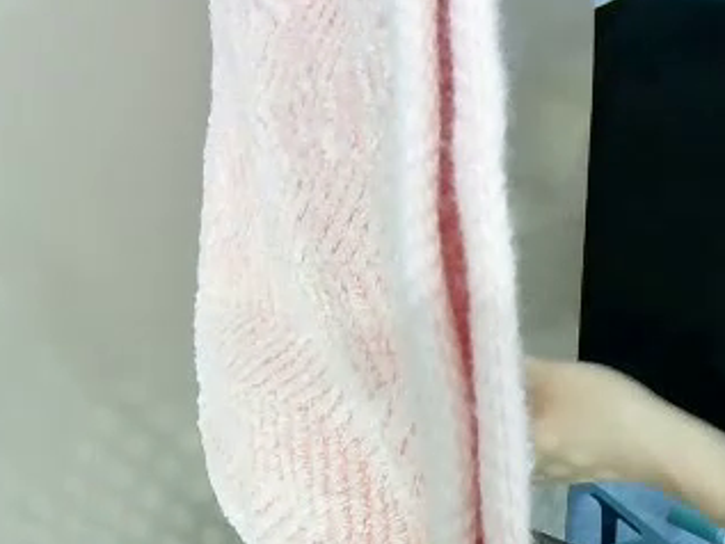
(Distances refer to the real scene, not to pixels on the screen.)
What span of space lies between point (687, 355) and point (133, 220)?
14.42 inches

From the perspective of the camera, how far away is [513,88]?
55.4 cm

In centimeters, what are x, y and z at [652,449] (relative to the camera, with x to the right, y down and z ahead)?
(15.8, 9.4, 42.4)

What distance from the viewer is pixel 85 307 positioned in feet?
1.52

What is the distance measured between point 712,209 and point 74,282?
1.304 ft

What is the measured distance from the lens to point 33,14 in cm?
43.9

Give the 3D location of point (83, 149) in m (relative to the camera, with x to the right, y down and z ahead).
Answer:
(-0.160, -0.073, 0.458)

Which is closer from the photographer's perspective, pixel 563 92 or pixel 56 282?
pixel 56 282

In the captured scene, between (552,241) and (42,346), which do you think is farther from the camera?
(552,241)

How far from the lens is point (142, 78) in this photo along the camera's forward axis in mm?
466

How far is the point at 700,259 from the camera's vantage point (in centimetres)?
51.7

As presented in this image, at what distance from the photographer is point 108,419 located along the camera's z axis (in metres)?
0.47

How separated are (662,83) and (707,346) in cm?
18.8

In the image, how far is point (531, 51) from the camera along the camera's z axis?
0.56 metres

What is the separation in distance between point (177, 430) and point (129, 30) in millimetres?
239

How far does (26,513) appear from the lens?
458 mm

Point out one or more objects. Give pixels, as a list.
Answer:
- towel (376, 291)

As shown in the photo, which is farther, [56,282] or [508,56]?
[508,56]
